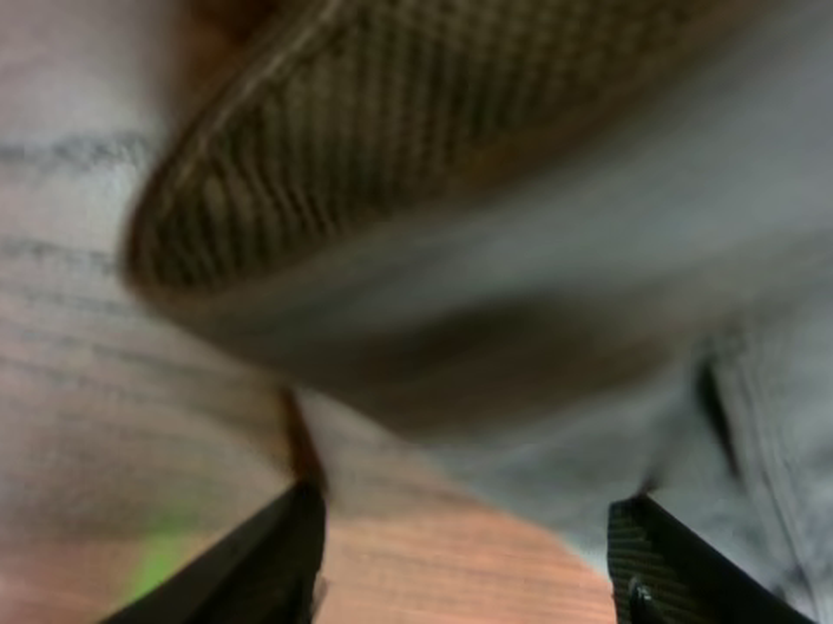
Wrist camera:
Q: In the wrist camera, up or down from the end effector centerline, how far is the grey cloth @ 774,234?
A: up 51 mm
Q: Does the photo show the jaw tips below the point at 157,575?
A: no
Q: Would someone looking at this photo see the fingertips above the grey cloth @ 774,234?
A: no
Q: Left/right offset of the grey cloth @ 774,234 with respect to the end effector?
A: right 37 mm
